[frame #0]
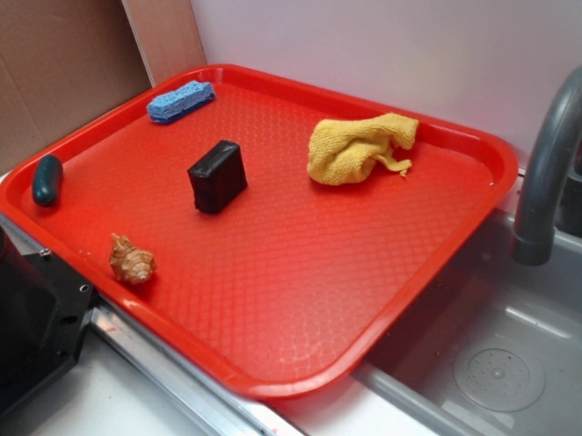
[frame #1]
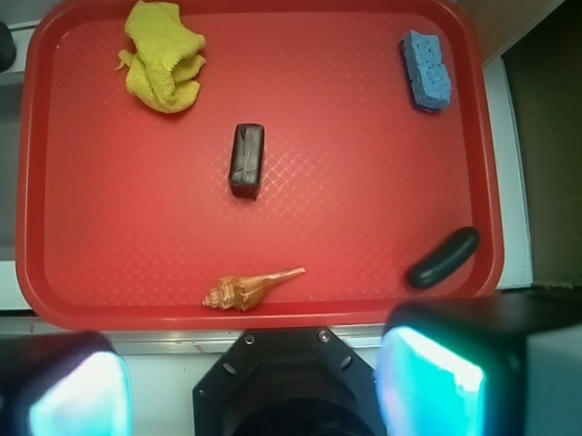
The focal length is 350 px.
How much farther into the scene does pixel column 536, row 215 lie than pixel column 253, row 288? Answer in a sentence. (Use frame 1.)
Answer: The gap is 1.9 inches.
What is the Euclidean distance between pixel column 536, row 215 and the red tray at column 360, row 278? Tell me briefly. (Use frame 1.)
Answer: approx 6.7 inches
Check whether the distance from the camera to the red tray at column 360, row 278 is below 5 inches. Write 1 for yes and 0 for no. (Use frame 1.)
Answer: 0
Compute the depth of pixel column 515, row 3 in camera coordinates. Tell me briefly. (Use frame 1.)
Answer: Close to 10.7 inches.
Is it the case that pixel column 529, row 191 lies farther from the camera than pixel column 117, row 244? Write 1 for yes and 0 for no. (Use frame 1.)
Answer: 1
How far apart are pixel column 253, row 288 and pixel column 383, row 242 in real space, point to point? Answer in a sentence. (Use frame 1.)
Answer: They're about 4.6 inches apart.
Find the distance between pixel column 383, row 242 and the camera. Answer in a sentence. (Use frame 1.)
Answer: It's about 11.7 inches away.
